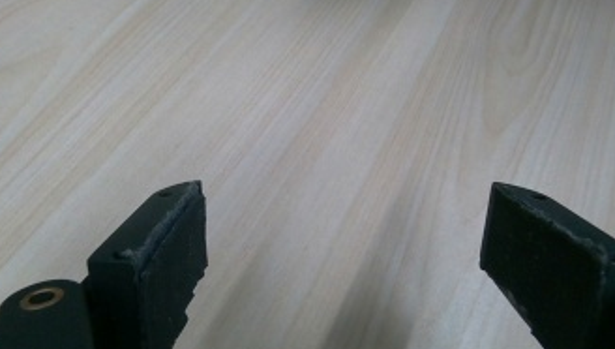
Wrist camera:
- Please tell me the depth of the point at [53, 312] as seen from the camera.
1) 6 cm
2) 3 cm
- 1
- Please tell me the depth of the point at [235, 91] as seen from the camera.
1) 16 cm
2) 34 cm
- 1
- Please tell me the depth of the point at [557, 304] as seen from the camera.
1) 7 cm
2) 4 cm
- 1
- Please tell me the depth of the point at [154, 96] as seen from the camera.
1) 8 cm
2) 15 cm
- 2
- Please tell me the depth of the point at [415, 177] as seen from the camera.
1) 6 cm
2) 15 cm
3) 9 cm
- 2
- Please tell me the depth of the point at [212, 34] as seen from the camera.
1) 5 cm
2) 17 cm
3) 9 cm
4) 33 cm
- 2
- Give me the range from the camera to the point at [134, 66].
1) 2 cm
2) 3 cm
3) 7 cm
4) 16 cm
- 4
